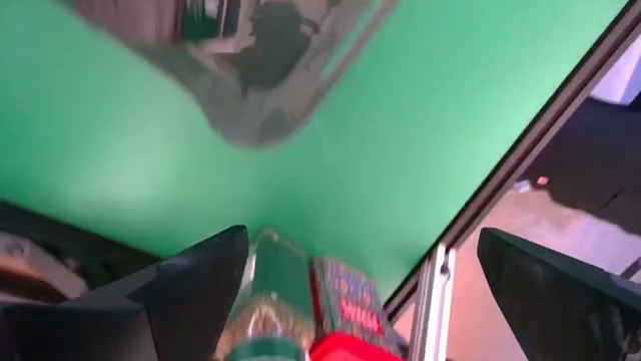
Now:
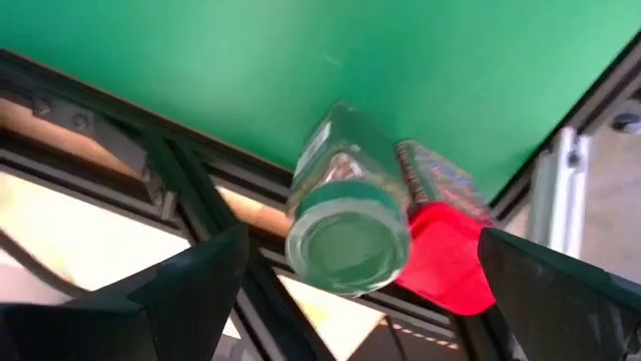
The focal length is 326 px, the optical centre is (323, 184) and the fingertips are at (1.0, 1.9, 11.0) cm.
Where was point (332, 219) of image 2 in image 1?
out of view
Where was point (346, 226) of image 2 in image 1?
out of view
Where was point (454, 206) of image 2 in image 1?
[352, 326]
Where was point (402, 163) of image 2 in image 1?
[314, 286]
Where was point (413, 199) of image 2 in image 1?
[318, 325]
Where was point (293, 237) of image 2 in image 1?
out of view
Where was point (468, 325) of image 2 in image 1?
out of view
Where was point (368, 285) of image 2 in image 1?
out of view
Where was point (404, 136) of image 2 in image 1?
[319, 250]
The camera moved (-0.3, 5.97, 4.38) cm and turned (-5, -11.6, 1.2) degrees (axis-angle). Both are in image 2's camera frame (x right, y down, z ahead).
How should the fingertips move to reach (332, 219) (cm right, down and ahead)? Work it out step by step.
Same point in image 1: out of view, so can't triangulate
Depth by eye ≈ 11.1 cm
Right of the camera = (x - centre x) × depth / focal length = (332 - 323) × 11.1 / 326 = 0.3 cm
Down from the camera = (y - centre y) × depth / focal length = (219 - 184) × 11.1 / 326 = 1.2 cm
Offset = (right, down, depth) - fingertips = (0.3, 1.2, 11.1) - (1.0, 1.9, 11.0) = (-0.7, -0.7, 0.1) cm
Between the fingers? yes
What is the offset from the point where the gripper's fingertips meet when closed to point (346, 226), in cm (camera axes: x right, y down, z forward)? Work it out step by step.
Same point in image 1: out of view, so can't triangulate
Depth by eye ≈ 11.3 cm
Right of the camera = (x - centre x) × depth / focal length = (346 - 323) × 11.3 / 326 = 0.8 cm
Down from the camera = (y - centre y) × depth / focal length = (226 - 184) × 11.3 / 326 = 1.5 cm
Offset = (right, down, depth) - fingertips = (0.8, 1.5, 11.3) - (1.0, 1.9, 11.0) = (-0.2, -0.4, 0.3) cm
Between the fingers? yes
